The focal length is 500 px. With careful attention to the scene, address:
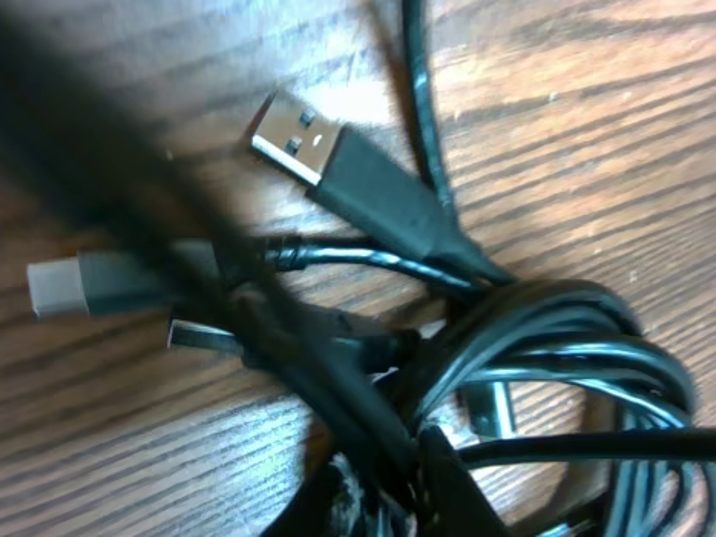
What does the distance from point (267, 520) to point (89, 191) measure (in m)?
0.078

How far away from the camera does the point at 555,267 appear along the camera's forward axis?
119 millimetres

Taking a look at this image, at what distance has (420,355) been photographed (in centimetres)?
10.0

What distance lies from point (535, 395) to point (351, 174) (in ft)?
0.266

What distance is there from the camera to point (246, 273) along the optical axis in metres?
0.093

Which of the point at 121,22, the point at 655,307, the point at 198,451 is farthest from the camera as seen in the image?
the point at 655,307

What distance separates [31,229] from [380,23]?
0.068 m

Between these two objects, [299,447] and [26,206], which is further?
[299,447]

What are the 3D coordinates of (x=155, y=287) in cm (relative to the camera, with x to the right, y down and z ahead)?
(-3.5, 0.3, 8.9)

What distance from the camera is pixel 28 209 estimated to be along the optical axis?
0.082m

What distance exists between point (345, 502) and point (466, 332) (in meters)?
0.042

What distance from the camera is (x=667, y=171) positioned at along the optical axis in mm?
122

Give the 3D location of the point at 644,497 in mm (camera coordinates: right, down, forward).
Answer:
(81, 65, 133)

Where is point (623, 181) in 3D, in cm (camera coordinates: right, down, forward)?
(6.6, -2.2, 11.8)

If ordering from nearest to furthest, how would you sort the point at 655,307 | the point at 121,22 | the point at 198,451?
1. the point at 121,22
2. the point at 198,451
3. the point at 655,307

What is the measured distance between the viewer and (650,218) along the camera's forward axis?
0.125 metres

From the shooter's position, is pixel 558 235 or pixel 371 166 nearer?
pixel 371 166

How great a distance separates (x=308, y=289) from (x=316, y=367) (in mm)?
16

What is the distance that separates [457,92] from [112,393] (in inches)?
3.42

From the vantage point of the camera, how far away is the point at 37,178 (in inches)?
3.20

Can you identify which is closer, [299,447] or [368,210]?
[368,210]

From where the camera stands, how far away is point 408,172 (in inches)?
3.67

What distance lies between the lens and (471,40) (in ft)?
0.316
